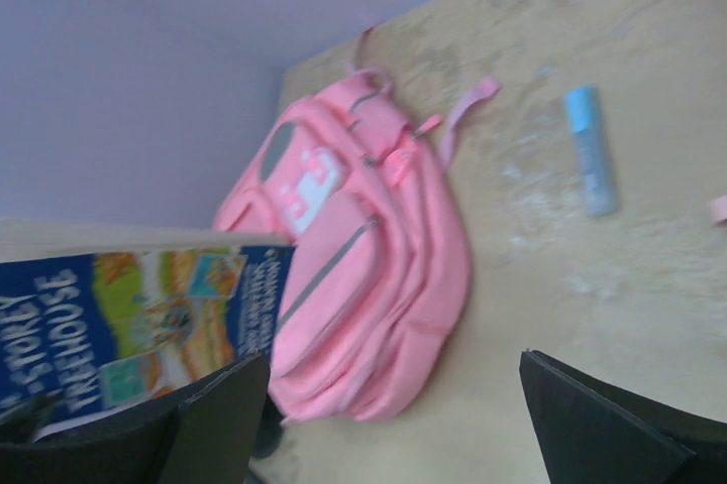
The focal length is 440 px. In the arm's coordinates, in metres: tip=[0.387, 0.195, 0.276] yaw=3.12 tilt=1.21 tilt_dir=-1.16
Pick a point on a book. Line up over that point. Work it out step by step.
Book: pixel (124, 307)
Spot straight below the gripper: (661, 362)
Gap right in the picture ≈ -0.233 m
Gap up in the picture ≈ 0.038 m
Picture right, in the arm's axes = (cos(yaw), sin(yaw)) = (cos(3.12), sin(3.12)) = (-1.000, 0.022)
Picture up, in the arm's axes = (-sin(yaw), cos(yaw)) = (-0.022, -1.000)
Move = gap right × picture right + gap up × picture up = -0.233 × (-1.000, 0.022) + 0.038 × (-0.022, -1.000) = (0.232, -0.043) m
Target = tip + move = (0.387, 0.195) + (0.232, -0.043) = (0.619, 0.152) m
Distance to move = √(0.232² + (-0.043)²) = 0.236 m
Lined up before moving (within 0.02 m)? 0.236 ≥ 0.02, so no
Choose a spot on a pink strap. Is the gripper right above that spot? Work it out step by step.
Pink strap: pixel (487, 88)
Spot straight below the gripper: (661, 362)
Gap right in the picture ≈ -0.121 m
Gap up in the picture ≈ 0.288 m
Picture right, in the arm's axes = (cos(yaw), sin(yaw)) = (cos(3.12), sin(3.12)) = (-1.000, 0.022)
Picture up, in the arm's axes = (-sin(yaw), cos(yaw)) = (-0.022, -1.000)
Move = gap right × picture right + gap up × picture up = -0.121 × (-1.000, 0.022) + 0.288 × (-0.022, -1.000) = (0.115, -0.291) m
Target = tip + move = (0.387, 0.195) + (0.115, -0.291) = (0.502, -0.096) m
Distance to move = √(0.115² + (-0.291)²) = 0.313 m
Lined up (within 0.02 m)? 0.313 ≥ 0.02, so no
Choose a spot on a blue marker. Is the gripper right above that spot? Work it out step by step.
Blue marker: pixel (582, 98)
Spot straight below the gripper: (661, 362)
Gap right in the picture ≈ -0.021 m
Gap up in the picture ≈ 0.221 m
Picture right, in the arm's axes = (cos(yaw), sin(yaw)) = (cos(3.12), sin(3.12)) = (-1.000, 0.022)
Picture up, in the arm's axes = (-sin(yaw), cos(yaw)) = (-0.022, -1.000)
Move = gap right × picture right + gap up × picture up = -0.021 × (-1.000, 0.022) + 0.221 × (-0.022, -1.000) = (0.016, -0.221) m
Target = tip + move = (0.387, 0.195) + (0.016, -0.221) = (0.403, -0.026) m
Distance to move = √(0.016² + (-0.221)²) = 0.222 m
Lined up (within 0.02 m)? 0.222 ≥ 0.02, so no
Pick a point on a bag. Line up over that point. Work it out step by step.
Bag: pixel (341, 187)
Spot straight below the gripper: (661, 362)
Gap right in the picture ≈ -0.302 m
Gap up in the picture ≈ 0.215 m
Picture right, in the arm's axes = (cos(yaw), sin(yaw)) = (cos(3.12), sin(3.12)) = (-1.000, 0.022)
Picture up, in the arm's axes = (-sin(yaw), cos(yaw)) = (-0.022, -1.000)
Move = gap right × picture right + gap up × picture up = -0.302 × (-1.000, 0.022) + 0.215 × (-0.022, -1.000) = (0.297, -0.222) m
Target = tip + move = (0.387, 0.195) + (0.297, -0.222) = (0.684, -0.027) m
Distance to move = √(0.297² + (-0.222)²) = 0.371 m
Lined up before moving (within 0.02 m)? 0.371 ≥ 0.02, so no
